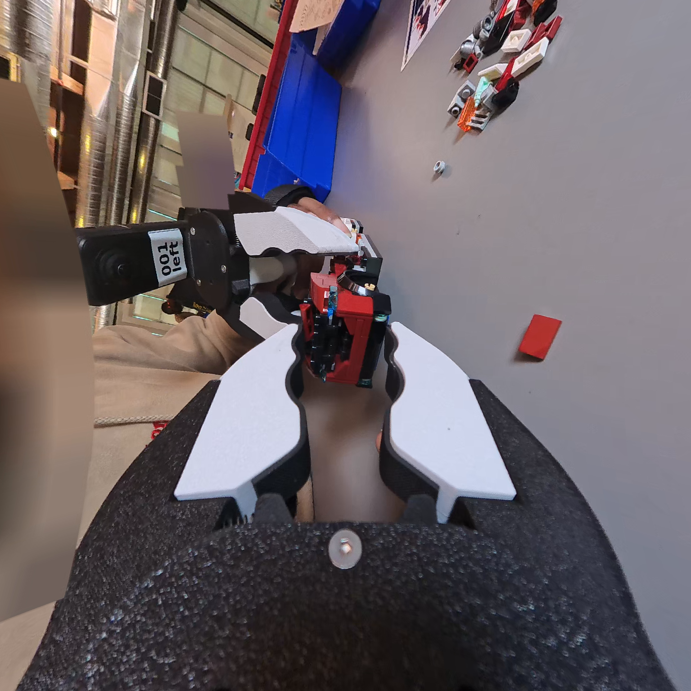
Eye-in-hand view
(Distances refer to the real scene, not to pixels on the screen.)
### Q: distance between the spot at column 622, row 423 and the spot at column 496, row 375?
4.6 centimetres.

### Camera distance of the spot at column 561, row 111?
13.2 centimetres.

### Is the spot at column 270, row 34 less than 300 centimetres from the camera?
No.

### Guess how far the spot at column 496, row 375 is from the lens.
13.0 centimetres.

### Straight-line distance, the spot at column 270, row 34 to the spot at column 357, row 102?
648.3 centimetres.

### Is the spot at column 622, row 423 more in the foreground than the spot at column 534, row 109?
Yes.

